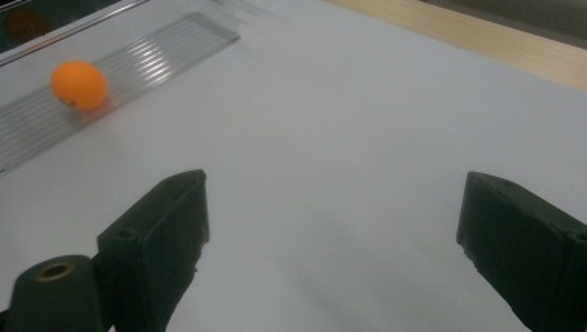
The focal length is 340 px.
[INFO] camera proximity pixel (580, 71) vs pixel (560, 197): pixel (560, 197)
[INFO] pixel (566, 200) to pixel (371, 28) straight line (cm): 24
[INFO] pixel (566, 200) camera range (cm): 20
